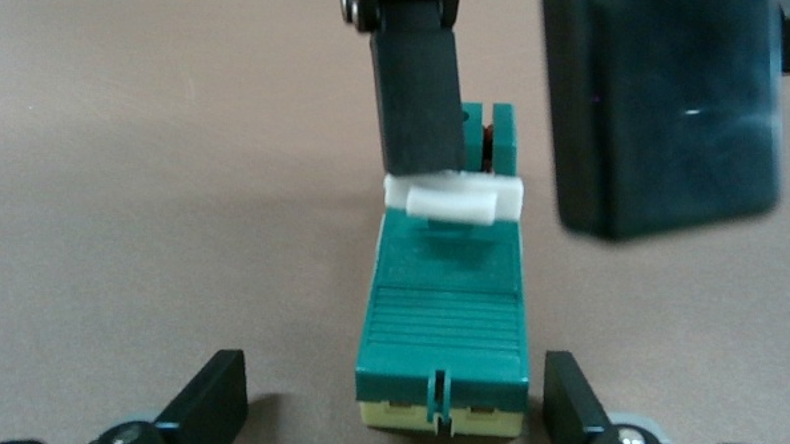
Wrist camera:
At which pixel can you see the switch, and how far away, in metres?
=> [447, 315], 0.136 m
